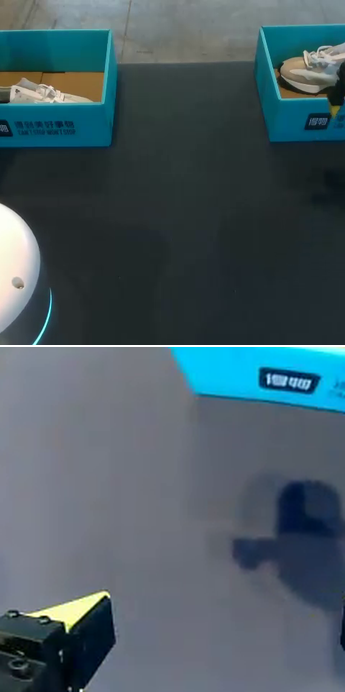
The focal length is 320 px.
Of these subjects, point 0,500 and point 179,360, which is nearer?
point 179,360

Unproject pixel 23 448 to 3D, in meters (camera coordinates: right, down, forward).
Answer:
(-0.225, -0.097, 0.433)

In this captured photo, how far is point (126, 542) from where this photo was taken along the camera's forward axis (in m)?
0.394

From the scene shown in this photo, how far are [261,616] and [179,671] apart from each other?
132mm

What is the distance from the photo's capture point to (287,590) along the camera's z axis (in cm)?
34.5

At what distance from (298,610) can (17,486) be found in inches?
16.33

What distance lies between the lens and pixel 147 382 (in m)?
0.378

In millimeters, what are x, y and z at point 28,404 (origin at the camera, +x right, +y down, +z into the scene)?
(-225, -164, 430)

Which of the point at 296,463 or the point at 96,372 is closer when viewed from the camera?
the point at 296,463

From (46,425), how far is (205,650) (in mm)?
366

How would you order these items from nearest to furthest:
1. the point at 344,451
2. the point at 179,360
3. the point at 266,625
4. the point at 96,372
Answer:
the point at 179,360
the point at 344,451
the point at 266,625
the point at 96,372

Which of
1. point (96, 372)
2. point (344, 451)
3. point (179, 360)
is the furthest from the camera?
point (96, 372)

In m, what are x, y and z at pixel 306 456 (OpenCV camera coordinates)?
(0.149, -0.070, 0.332)

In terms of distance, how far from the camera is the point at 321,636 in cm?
33.7

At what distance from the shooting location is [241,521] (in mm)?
355

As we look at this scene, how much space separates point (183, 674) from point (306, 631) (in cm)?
16.4

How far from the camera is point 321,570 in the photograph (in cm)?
33.4

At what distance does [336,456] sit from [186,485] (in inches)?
6.94

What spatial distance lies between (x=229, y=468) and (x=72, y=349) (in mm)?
291

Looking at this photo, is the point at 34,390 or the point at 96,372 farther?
the point at 34,390

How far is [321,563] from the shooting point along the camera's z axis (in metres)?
0.333

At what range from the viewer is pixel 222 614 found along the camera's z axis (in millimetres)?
367

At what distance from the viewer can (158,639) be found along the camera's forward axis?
1.280ft
